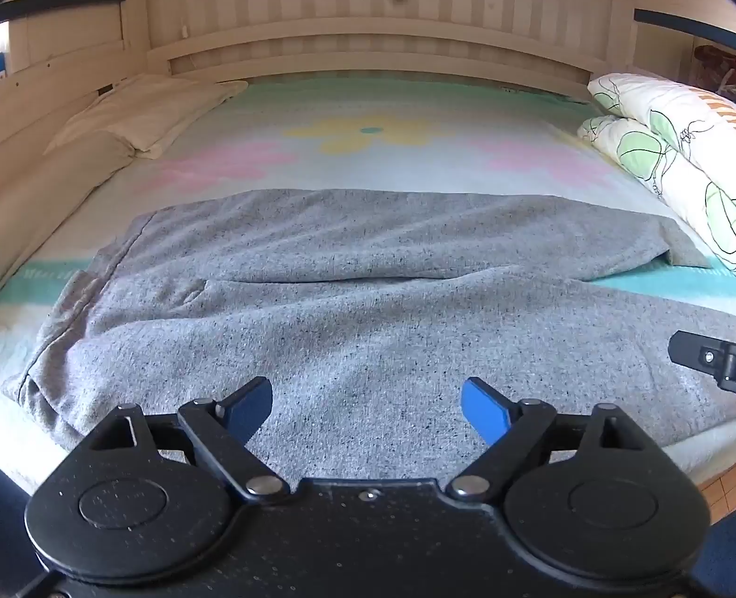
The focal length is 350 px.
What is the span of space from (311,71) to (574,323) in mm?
1313

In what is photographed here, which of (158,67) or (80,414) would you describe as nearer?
(80,414)

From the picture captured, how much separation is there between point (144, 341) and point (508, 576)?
0.28 meters

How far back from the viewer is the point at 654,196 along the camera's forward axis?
0.53 m

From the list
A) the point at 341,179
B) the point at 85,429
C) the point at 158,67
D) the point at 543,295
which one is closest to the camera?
the point at 85,429

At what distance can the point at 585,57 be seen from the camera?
40.39 inches

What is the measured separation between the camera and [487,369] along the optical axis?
25.2cm

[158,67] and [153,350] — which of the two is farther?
[158,67]

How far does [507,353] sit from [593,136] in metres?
0.82

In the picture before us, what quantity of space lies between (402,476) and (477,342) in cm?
12.8

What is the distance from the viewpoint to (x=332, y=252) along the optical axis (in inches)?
12.66

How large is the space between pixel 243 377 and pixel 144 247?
22.9 centimetres

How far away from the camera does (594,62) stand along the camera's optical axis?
103.0 centimetres

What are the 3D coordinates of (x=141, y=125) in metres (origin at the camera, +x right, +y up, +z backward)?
(-0.567, 0.440, -0.658)

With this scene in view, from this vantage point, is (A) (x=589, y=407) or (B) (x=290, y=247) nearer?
(A) (x=589, y=407)

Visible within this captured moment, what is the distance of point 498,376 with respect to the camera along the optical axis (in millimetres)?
248

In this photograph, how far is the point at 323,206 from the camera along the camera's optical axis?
1.372 feet

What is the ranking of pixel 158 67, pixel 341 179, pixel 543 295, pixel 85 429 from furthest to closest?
pixel 158 67
pixel 341 179
pixel 543 295
pixel 85 429

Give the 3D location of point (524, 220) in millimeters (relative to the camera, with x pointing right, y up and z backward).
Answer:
(201, 102, -409)

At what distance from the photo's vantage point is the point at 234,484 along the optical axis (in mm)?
59

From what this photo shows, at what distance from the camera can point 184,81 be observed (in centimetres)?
98.2

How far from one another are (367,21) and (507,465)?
4.742ft

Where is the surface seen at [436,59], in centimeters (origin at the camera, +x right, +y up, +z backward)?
(26.8, 94.5, -112.0)
